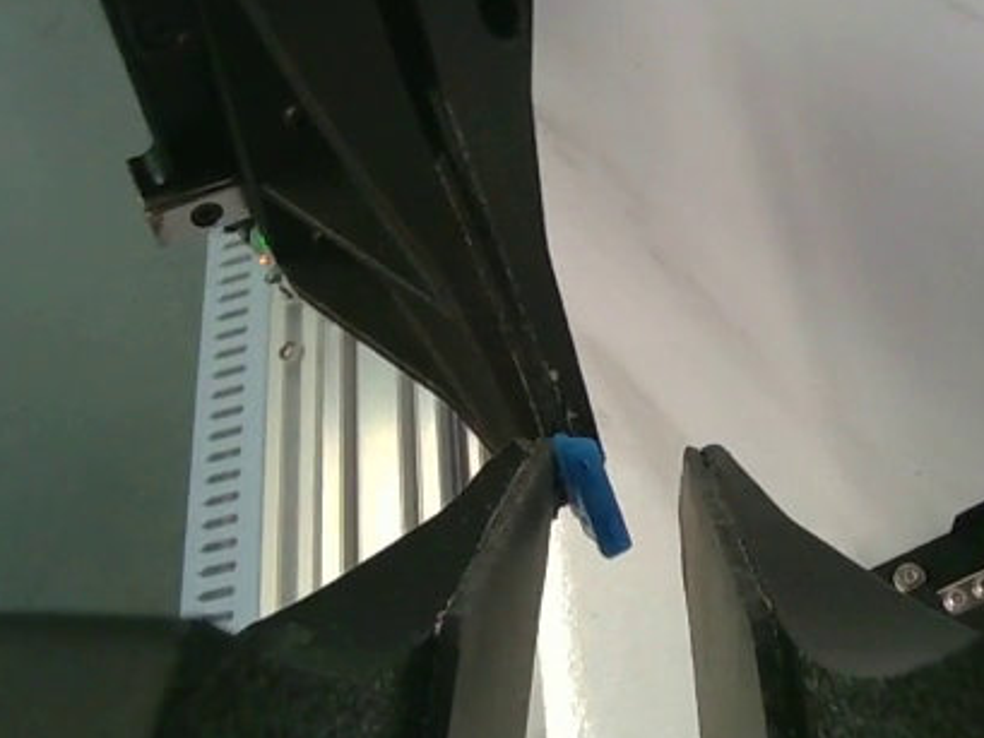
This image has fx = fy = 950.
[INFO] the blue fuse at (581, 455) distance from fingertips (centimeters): 0.5
